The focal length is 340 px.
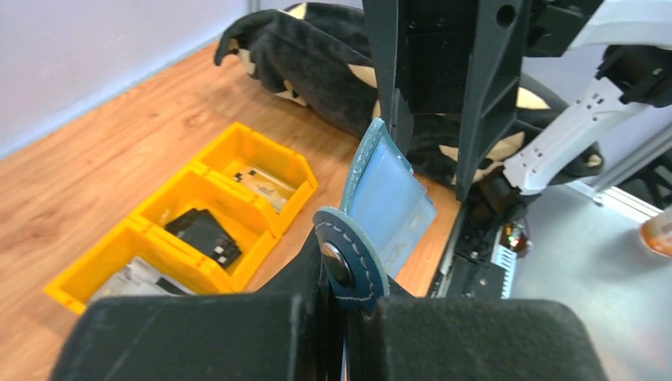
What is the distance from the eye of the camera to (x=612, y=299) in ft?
2.154

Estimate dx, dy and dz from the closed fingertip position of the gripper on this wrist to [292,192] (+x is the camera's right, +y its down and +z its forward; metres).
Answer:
(-0.089, -0.021, 0.479)

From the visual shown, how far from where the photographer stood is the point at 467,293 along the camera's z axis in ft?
1.945

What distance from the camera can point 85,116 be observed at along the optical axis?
24.99 inches

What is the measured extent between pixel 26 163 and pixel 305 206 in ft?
1.514

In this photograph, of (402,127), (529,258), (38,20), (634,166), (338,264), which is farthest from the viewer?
(634,166)

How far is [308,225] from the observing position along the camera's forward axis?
1.986 feet

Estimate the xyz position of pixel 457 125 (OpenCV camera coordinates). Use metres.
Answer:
(0.196, -0.116, 0.580)

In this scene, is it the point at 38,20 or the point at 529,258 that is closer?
the point at 38,20

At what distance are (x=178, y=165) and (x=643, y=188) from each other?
2.736 metres

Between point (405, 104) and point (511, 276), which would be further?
point (511, 276)

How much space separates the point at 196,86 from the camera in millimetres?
746

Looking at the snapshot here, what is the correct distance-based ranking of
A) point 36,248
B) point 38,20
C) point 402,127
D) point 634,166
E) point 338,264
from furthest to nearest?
point 634,166 > point 38,20 > point 36,248 > point 402,127 > point 338,264

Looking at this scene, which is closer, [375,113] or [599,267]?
[375,113]

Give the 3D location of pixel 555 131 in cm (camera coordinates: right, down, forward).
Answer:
(31.2, -9.1, 49.4)

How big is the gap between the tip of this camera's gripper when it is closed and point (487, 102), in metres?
0.091

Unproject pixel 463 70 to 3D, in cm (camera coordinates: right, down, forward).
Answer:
(7.0, -7.0, 19.4)

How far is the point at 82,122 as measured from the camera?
625mm

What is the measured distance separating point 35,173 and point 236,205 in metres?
0.336

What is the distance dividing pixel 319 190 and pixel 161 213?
10.70 inches

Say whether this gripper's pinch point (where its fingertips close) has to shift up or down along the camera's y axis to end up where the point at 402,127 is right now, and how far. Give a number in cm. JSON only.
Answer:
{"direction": "up", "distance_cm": 5.3}

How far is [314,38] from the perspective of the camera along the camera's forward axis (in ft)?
1.792

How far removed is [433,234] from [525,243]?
19.9 centimetres

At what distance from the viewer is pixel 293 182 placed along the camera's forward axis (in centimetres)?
63.0

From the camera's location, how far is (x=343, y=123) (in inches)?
26.51

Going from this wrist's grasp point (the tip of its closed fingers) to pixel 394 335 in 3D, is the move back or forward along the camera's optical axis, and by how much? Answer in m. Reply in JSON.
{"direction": "back", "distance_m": 0.115}

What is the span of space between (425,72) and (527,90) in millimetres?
488
